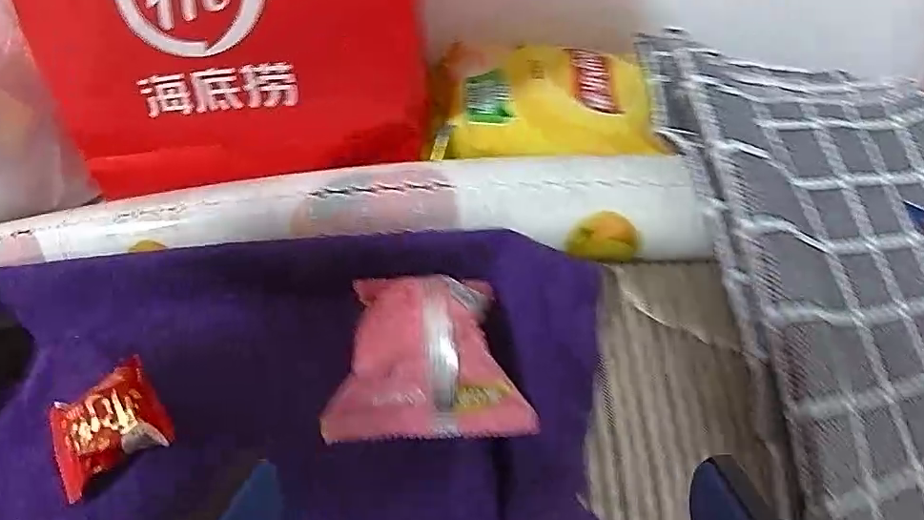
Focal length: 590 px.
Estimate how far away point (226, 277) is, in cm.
28.5
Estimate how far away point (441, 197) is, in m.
0.290
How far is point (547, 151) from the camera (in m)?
0.326
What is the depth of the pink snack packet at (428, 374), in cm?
23.9
